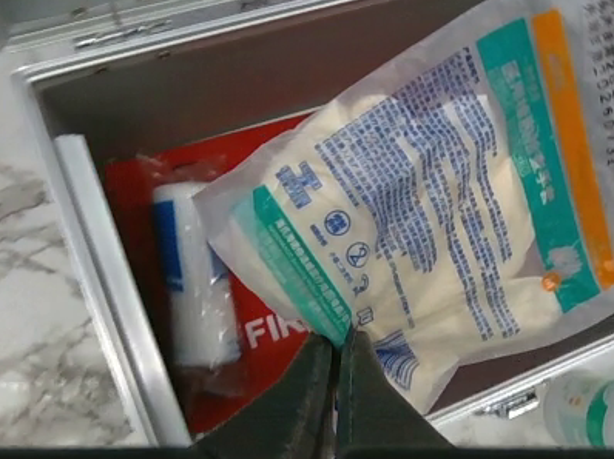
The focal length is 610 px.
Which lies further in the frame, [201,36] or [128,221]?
[128,221]

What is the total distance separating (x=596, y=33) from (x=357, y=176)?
0.068 m

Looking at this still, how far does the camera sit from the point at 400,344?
0.496 ft

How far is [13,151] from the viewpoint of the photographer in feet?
1.041

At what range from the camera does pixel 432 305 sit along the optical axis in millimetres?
149

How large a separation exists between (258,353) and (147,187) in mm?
92

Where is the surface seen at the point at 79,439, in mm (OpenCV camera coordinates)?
(-110, 103, 299)

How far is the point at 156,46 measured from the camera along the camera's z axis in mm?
212

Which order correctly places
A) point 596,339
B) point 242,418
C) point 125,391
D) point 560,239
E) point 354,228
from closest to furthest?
point 242,418, point 354,228, point 560,239, point 125,391, point 596,339

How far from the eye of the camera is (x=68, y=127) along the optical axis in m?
0.246

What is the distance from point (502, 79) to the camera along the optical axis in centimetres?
14.0

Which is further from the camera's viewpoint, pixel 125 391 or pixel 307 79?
pixel 307 79

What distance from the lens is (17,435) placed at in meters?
0.297

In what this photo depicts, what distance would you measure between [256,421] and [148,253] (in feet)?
0.678

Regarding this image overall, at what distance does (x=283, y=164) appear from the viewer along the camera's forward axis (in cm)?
12.8

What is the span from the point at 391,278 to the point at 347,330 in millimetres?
16

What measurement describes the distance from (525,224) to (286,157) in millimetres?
67

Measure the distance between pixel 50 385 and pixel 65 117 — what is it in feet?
0.457

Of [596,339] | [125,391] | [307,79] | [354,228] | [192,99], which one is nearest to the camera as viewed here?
[354,228]

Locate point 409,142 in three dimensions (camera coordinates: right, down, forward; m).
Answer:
(0.023, -0.019, 0.134)

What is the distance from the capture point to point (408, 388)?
15.6 centimetres

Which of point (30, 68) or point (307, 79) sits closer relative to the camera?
point (30, 68)

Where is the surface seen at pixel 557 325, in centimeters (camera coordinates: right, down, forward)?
(7.1, 2.7, 16.5)
